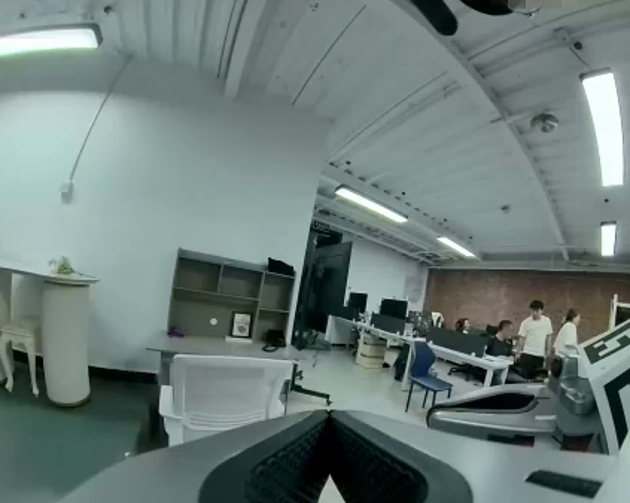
camera depth of the grey desk at (201, 348) (m) ... 1.2
depth at the chair at (227, 392) (m) ... 0.8
greater camera distance (point (164, 186), point (457, 301)) ... point (457, 301)
the grey desk at (201, 348) ↔ the chair at (227, 392) distance (m) ... 0.6
depth order point (428, 177) vs point (140, 280) - farther ... point (428, 177)
point (245, 356) camera range (m) ... 1.2
range to point (239, 170) (m) ... 1.8
